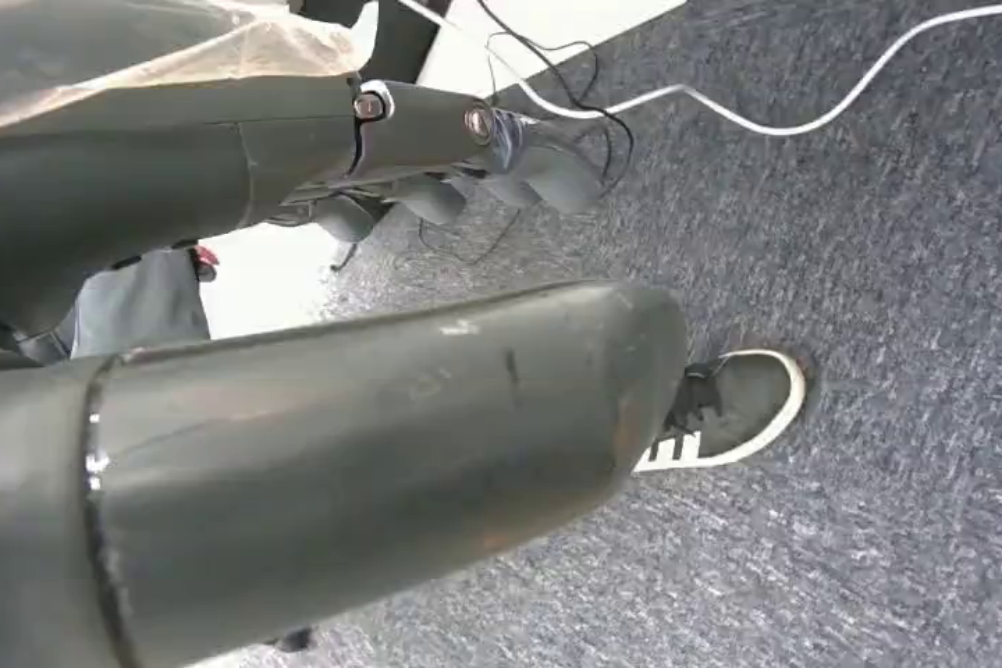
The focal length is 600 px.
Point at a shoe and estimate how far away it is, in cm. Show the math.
Position in the image: (742, 390)
Edge pixels: (708, 362), (726, 462)
Span in the image = sqrt((726 - 708)^2 + (462 - 362)^2) = 102 px
True span: about 9.4 cm
Depth = focal length * true span / span in the image = 600 * 9.4 / 102 = 55.3 cm
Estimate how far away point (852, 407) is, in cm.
49.9
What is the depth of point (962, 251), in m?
0.477
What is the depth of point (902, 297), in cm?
49.6
